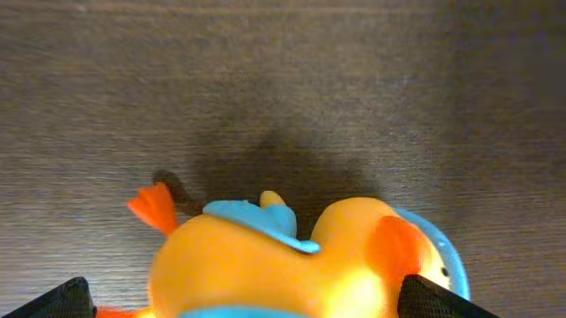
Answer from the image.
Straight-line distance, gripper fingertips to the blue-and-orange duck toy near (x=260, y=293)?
Roughly 0.6 cm.
